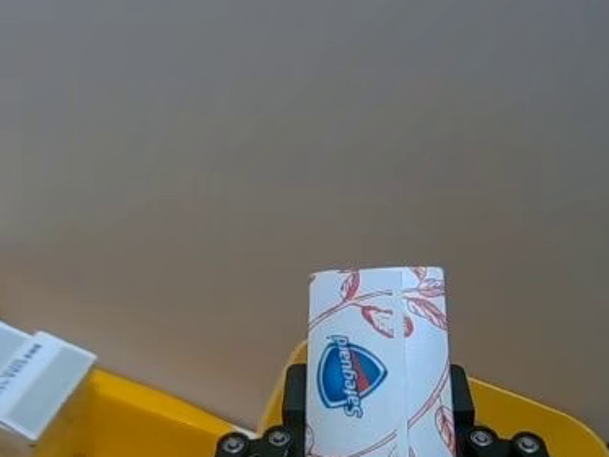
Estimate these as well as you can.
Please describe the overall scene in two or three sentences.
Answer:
A black gripper at the bottom of the view holds a white Safeguard package decorated with red leaves and a blue and red shield logo. Behind it are yellow containers, and a white box is partly visible at the left edge. The rest of the background is a plain, greyish-brown surface.
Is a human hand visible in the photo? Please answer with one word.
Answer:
No
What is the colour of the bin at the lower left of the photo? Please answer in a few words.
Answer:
Yellow-orange
I'd like the distance from the camera to the blue-red emblem at (344, 376). Report lengths in m. Number only.
Answer:
0.148
